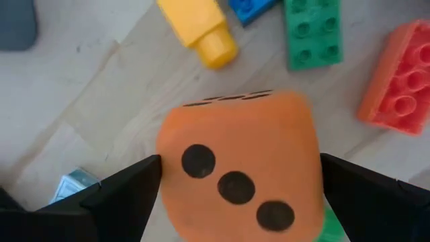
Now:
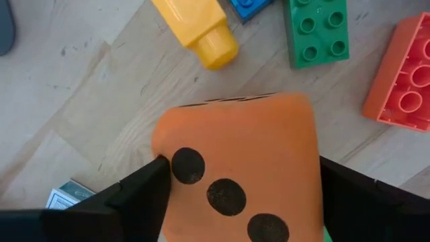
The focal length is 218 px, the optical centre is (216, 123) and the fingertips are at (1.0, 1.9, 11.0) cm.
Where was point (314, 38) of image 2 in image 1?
[309, 42]
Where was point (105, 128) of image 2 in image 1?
[113, 121]
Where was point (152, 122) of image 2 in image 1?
[156, 116]
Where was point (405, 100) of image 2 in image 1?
[399, 104]
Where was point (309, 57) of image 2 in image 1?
[304, 60]
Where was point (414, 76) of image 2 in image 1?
[408, 81]
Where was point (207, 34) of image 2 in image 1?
[206, 36]
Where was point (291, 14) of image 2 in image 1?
[286, 19]
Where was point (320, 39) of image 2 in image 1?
[315, 44]
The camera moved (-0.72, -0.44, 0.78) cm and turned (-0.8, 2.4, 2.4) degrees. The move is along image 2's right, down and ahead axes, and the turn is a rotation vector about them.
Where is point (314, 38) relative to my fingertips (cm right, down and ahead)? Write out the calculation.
Same point in image 1: (309, 42)
Lens distortion: small
Without the rotation = (309, 42) rotated by (0.8, -2.4, -2.4) degrees = (295, 36)
Shift in x = 295 − 314 = -19 px
Pixels from centre = 295 − 216 = 79 px
Depth = (focal length × move right − pixels from centre × move ahead) ÷ shift = (218 × (-0.72) − 79 × 0.78) ÷ (-19) = (-156.96 − 61.62) ÷ (-19) = -218.58 ÷ (-19) = 11.5 cm
Right of the camera = (x − centre x) × depth ÷ focal length = (314 − 216) × 11.5 ÷ 218 = 5.2 cm
Down from the camera = (y − centre y) × depth ÷ focal length = (38 − 123) × 11.5 ÷ 218 = -4.5 cm
From the fingertips = (right, down, depth) − fingertips = (5.2, -4.5, 11.5) − (1.0, 1.9, 11.0) = (4.2, -6.4, 0.5) cm
Between the fingers? no
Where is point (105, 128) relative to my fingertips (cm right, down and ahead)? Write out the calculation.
Same point in image 1: (113, 121)
Lens distortion: small
Without the rotation = (113, 121) rotated by (0.8, -2.4, -2.4) degrees = (102, 122)
Shift in y = 122 − 128 = -6 px, too small to triangulate
Depth by eye ≈ 16.5 cm
Right of the camera = (x − centre x) × depth ÷ focal length = (105 − 216) × 16.5 ÷ 218 = -8.4 cm
Down from the camera = (y − centre y) × depth ÷ focal length = (128 − 123) × 16.5 ÷ 218 = 0.4 cm
From the fingertips = (right, down, depth) − fingertips = (-8.4, 0.4, 16.5) − (1.0, 1.9, 11.0) = (-9.4, -1.5, 5.5) cm
Between the fingers? no
